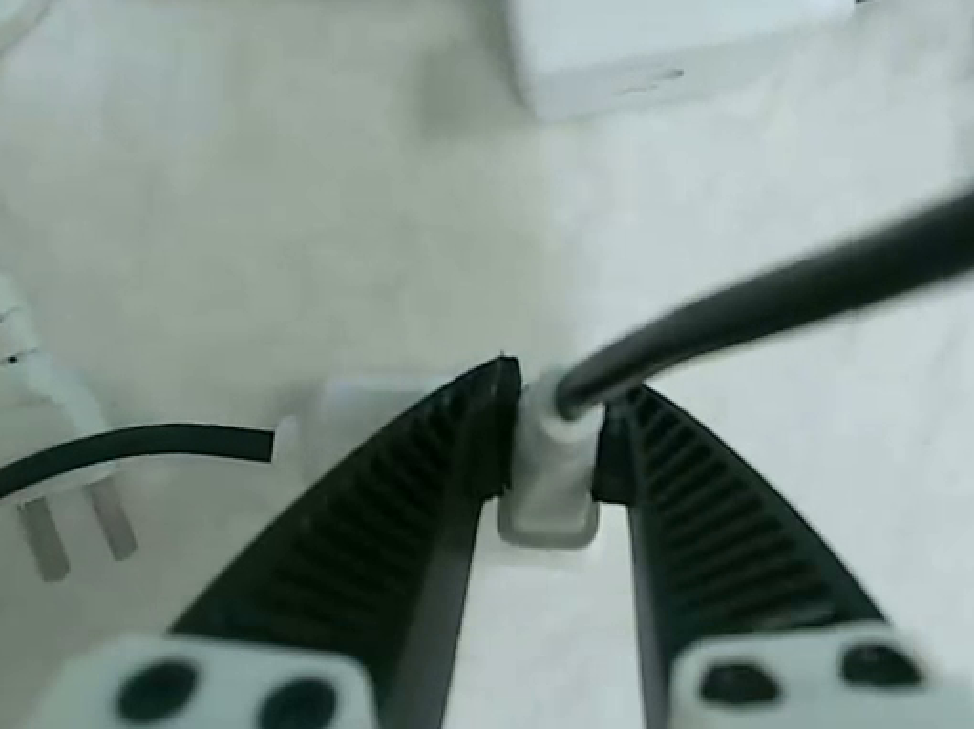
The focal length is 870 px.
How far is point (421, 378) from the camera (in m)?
0.153
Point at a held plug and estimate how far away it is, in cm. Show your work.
Location: (543, 491)
Edges: (512, 456), (593, 461)
Size in the image = √((593 - 512)² + (461 - 456)²) = 81 px
Physical size ≈ 1.2 cm
Depth = focal length × physical size / size in the image = 870 × 1.2 / 81 = 12.9 cm
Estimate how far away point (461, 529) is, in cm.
10.4
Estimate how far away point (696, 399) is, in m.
0.151
